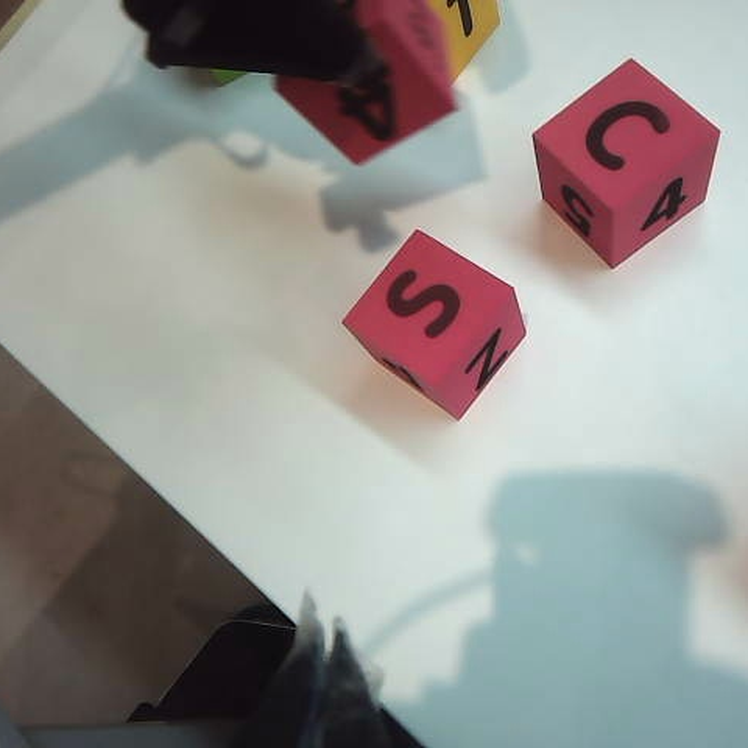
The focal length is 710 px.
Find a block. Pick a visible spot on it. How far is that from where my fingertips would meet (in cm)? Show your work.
Where the fingertips would meet: pixel (326, 647), depth ≈ 9.6 cm
Block: pixel (624, 159), depth ≈ 27.7 cm
Ahead = object depth − fingertip depth = 27.7 − 9.6 = 18.1 cm
Right of the fingertips ≈ 9.9 cm
Down from the fingertips ≈ -12.0 cm
Distance = √(ahead² + right² + down²) = √(18.1² + 9.9² + (-12.0)²) = 23.9 cm
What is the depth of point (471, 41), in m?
0.36
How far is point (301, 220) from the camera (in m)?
0.37
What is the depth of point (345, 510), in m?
0.32
